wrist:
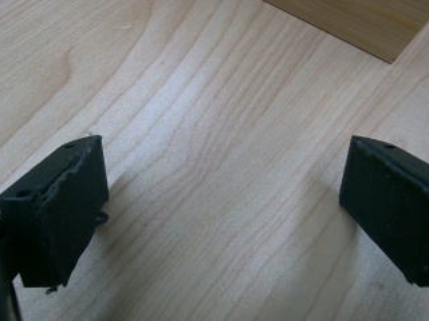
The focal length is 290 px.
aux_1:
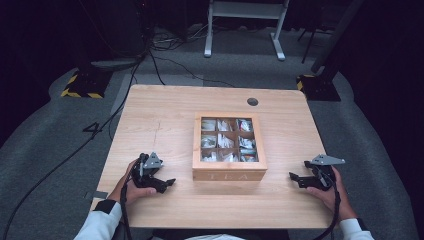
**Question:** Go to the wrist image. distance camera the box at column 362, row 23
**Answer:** The camera is 12.2 cm from the box at column 362, row 23.

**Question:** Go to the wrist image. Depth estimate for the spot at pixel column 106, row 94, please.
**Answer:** 11.6 cm or so.

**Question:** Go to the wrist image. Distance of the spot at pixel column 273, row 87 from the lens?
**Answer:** About 12.0 cm from the camera.

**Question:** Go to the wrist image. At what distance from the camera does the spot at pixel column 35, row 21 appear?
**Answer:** Somewhere near 13.1 cm.

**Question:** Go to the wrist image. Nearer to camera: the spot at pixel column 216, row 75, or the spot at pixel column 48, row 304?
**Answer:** Pretty sure it's the spot at pixel column 48, row 304.

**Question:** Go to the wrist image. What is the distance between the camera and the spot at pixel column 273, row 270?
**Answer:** I'd say 9.1 cm.

